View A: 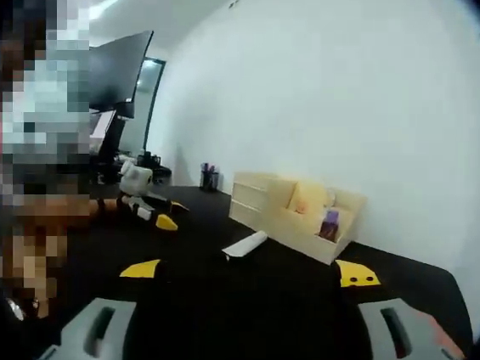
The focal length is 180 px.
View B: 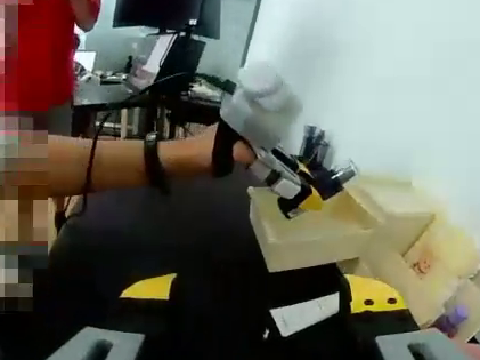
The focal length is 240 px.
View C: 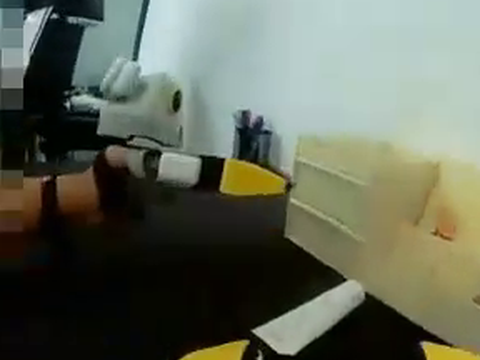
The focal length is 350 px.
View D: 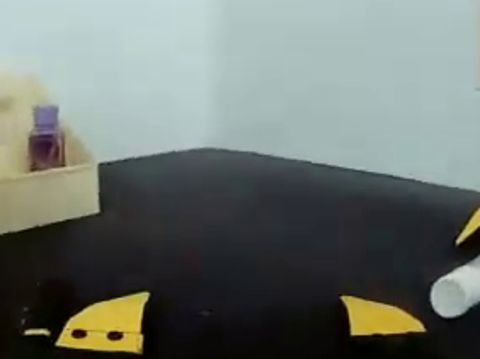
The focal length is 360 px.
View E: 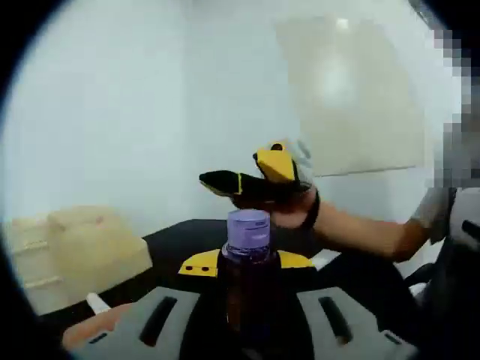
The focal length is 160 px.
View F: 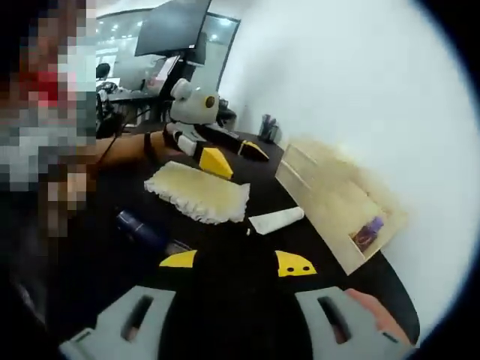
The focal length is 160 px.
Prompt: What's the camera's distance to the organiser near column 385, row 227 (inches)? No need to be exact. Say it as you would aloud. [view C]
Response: fifteen inches

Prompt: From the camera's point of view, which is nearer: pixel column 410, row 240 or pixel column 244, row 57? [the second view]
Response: pixel column 410, row 240

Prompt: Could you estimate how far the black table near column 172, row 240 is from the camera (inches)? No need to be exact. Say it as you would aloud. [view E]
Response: seventeen inches

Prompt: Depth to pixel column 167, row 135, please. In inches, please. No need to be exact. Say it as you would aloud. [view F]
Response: ten inches

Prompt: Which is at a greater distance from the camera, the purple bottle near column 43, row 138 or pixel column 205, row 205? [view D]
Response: pixel column 205, row 205

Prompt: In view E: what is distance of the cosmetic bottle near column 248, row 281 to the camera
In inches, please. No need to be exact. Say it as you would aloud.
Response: three inches

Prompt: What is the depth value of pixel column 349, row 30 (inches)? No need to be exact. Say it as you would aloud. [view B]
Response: twenty-six inches

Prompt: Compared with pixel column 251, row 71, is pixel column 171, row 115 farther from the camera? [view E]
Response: yes

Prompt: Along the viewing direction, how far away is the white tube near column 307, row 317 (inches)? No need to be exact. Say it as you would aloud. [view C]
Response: eleven inches

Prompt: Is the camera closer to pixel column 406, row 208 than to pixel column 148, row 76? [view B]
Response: yes

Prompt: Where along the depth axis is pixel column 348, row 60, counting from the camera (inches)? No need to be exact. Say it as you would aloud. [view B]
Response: twenty-seven inches

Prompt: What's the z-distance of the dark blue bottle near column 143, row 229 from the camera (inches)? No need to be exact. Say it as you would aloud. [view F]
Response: seven inches

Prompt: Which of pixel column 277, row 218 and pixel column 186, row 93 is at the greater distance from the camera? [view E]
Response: pixel column 186, row 93

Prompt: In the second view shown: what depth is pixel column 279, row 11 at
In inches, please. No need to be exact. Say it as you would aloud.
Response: fifty-seven inches

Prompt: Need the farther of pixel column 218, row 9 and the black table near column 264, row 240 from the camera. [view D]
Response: pixel column 218, row 9

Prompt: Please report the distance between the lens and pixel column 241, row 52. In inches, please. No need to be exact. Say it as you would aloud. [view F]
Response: fifty-seven inches

